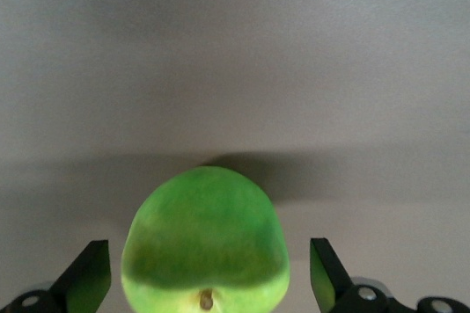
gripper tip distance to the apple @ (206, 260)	0.026 m
